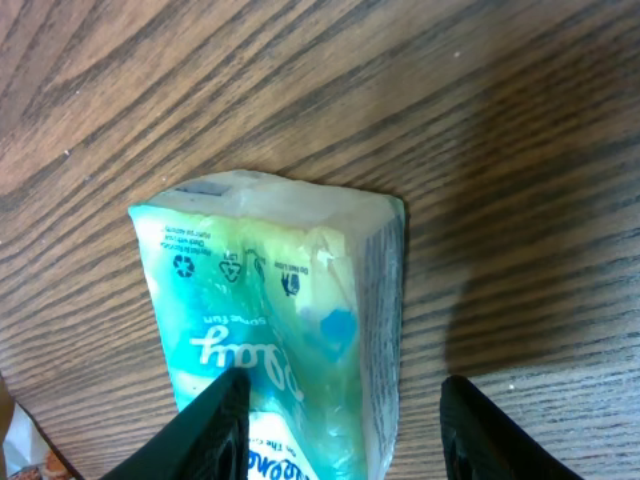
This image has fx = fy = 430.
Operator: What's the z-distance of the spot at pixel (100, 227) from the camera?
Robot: ~13.3 cm
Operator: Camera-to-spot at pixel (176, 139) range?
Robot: ~10.8 cm
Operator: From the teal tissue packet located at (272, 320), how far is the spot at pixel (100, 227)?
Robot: ~7.6 cm
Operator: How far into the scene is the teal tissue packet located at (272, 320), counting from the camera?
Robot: ~8.5 cm
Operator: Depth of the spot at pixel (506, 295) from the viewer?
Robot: ~8.8 cm
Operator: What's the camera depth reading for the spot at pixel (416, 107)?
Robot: ~8.1 cm
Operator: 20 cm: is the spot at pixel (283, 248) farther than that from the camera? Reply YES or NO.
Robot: NO
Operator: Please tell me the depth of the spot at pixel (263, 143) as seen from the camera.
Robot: ~9.8 cm
